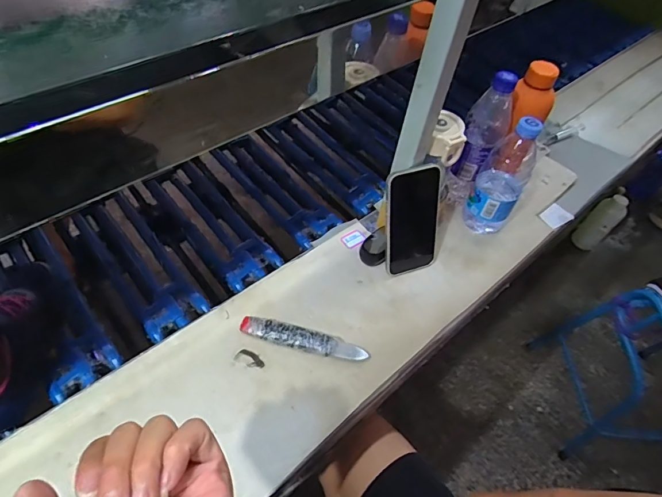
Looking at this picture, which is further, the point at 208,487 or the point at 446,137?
the point at 446,137

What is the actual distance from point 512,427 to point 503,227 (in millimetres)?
791

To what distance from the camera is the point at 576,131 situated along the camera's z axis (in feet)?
3.043

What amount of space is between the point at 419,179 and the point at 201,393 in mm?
388

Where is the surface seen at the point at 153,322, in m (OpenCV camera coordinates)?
(-0.262, 0.109, 0.630)

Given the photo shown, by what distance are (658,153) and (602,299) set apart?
0.824 meters

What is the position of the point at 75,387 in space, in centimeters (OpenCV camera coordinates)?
(-34.3, 18.7, 57.1)

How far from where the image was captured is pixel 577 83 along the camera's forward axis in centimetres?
121.5

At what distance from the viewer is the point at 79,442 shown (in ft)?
1.538

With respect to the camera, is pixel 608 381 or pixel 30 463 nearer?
pixel 30 463

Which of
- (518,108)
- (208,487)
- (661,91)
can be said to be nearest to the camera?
(208,487)

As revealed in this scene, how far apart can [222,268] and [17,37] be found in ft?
1.313

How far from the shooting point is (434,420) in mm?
1211

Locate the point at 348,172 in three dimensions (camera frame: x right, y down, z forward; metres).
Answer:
(0.036, -0.157, 0.885)

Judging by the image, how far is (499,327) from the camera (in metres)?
1.400

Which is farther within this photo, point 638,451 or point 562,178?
point 638,451

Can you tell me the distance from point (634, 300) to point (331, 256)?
0.819 meters

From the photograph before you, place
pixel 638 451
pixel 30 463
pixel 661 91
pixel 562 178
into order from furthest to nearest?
pixel 638 451
pixel 661 91
pixel 562 178
pixel 30 463

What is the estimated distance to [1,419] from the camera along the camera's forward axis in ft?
1.753

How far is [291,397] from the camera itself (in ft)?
1.701

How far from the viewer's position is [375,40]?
0.715 metres

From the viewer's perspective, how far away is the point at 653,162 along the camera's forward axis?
1884 mm

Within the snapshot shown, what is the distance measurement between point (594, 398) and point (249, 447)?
1.217m
